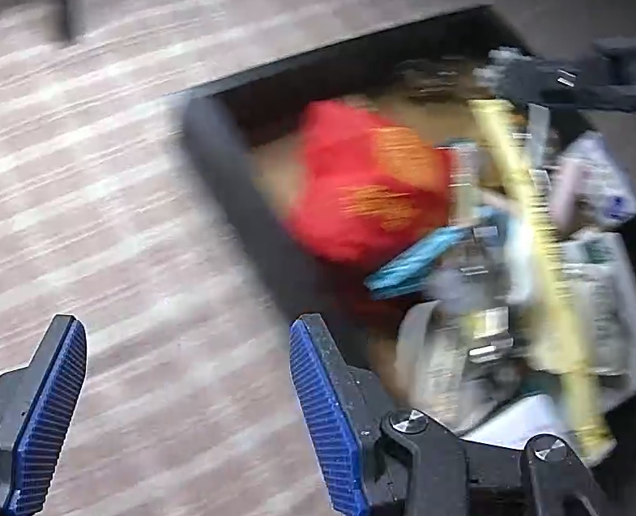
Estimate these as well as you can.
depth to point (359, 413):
8.8 cm
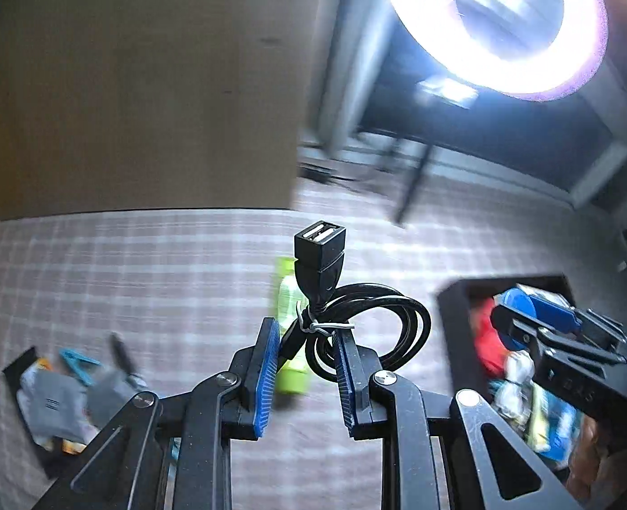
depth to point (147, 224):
22.3 cm
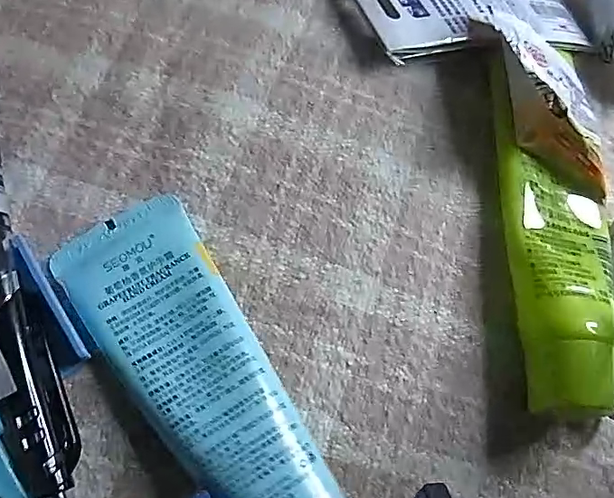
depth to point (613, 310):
14.3 cm
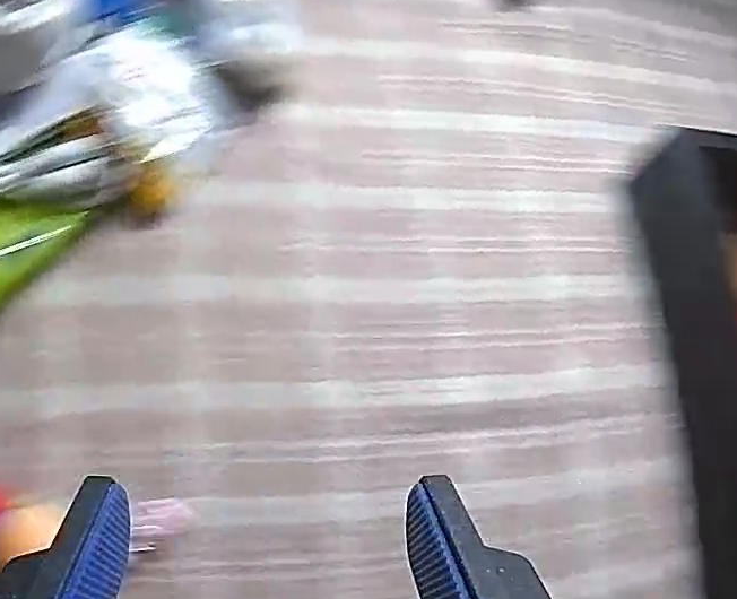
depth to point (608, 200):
30.1 cm
